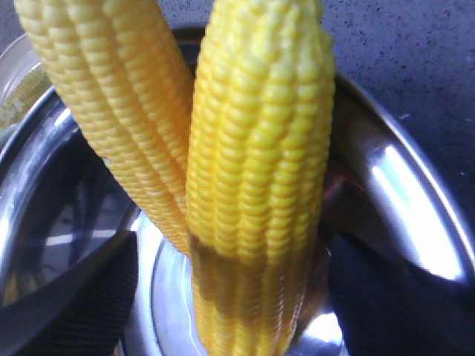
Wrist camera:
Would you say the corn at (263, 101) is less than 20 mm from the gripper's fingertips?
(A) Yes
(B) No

(B) No

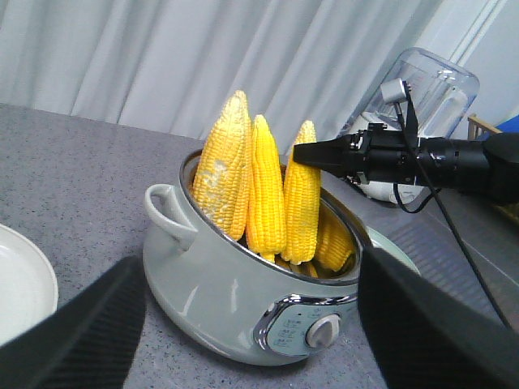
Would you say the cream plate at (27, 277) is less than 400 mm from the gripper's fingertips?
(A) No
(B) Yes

(B) Yes

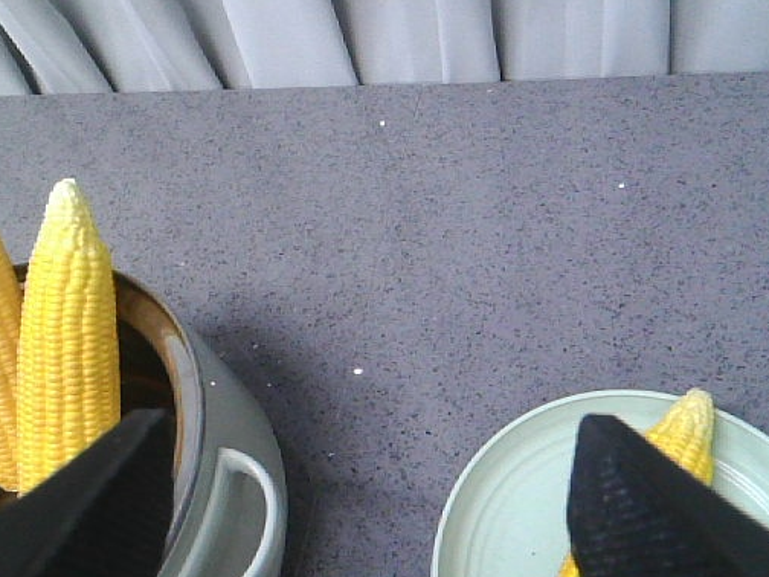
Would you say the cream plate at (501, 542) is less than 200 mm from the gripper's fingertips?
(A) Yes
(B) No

(B) No

